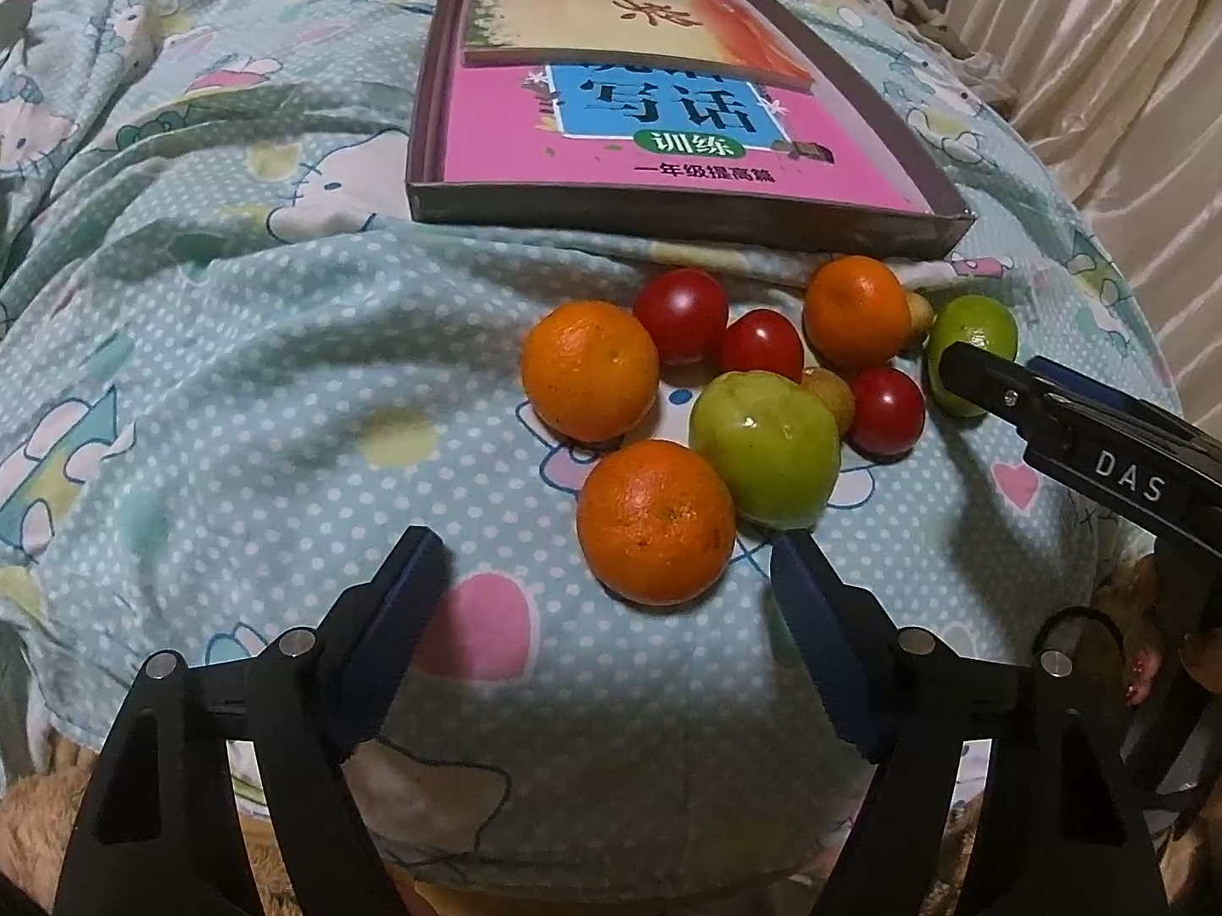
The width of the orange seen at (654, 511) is 4 cm.
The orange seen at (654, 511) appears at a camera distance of 12 cm.
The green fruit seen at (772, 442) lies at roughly 13 cm from the camera.
